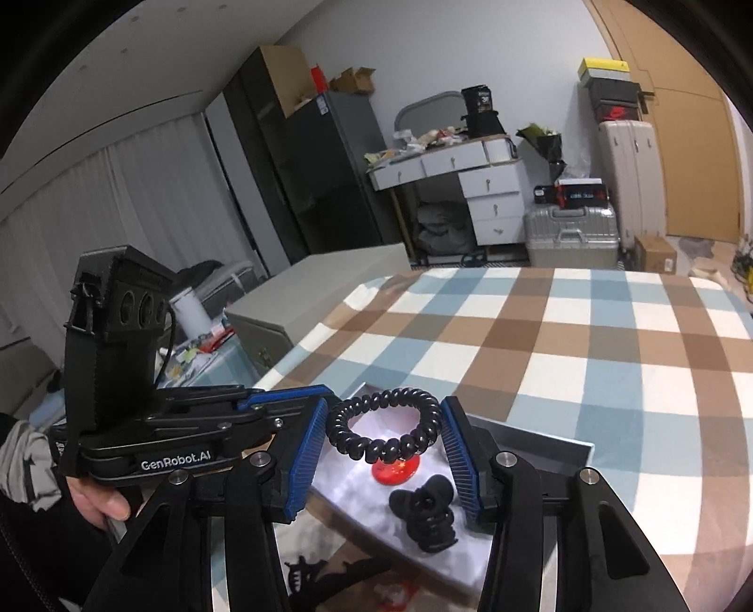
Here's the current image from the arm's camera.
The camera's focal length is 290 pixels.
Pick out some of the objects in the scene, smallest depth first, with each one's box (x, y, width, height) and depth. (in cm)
1. gray open box: [350, 383, 244, 229], 14.0 cm
2. red round object: [371, 456, 49, 30], 21.1 cm
3. silver suitcase: [525, 206, 94, 63], 102.4 cm
4. silver suitcase: [195, 261, 69, 58], 156.0 cm
5. cardboard box: [329, 67, 46, 27], 158.8 cm

